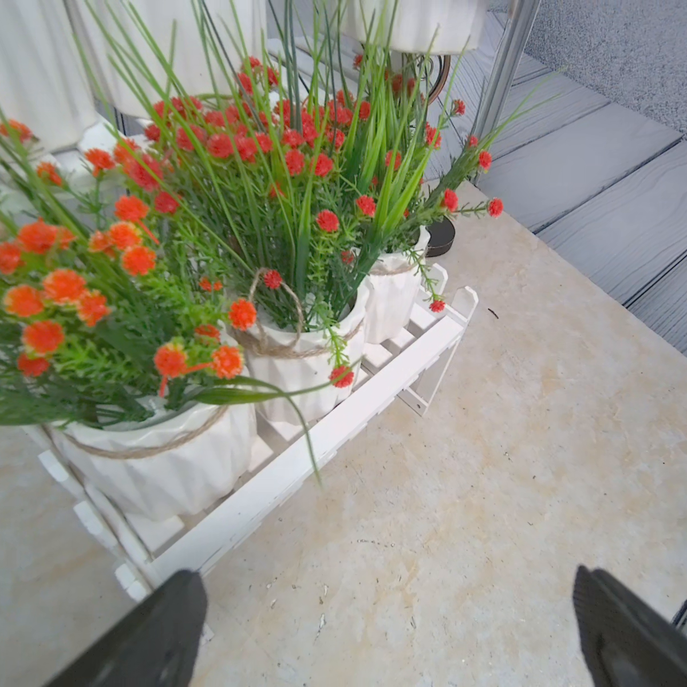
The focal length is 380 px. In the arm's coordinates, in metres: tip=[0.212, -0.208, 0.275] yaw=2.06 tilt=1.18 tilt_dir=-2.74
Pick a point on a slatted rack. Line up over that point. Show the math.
Slatted rack: pixel (352, 416)
Where the gripper would land: (311, 667)
Offset right in the image ≈ 0.008 m
Offset up in the image ≈ 0.121 m
Image right, in the arm's axes = (cos(yaw), sin(yaw)) = (cos(2.06), sin(2.06)) = (-0.470, 0.883)
Image up, in the arm's axes = (-sin(yaw), cos(yaw)) = (-0.883, -0.470)
Move = offset right · image right + offset up · image up = 0.008 · (-0.470, 0.883) + 0.121 · (-0.883, -0.470) = (-0.111, -0.050) m
New position = tip + move = (0.212, -0.208) + (-0.111, -0.050) = (0.101, -0.258) m
Distance to move = √((-0.111)² + (-0.050)²) = 0.122 m
Already lined up (within 0.02 m)? 0.122 ≥ 0.02, so no
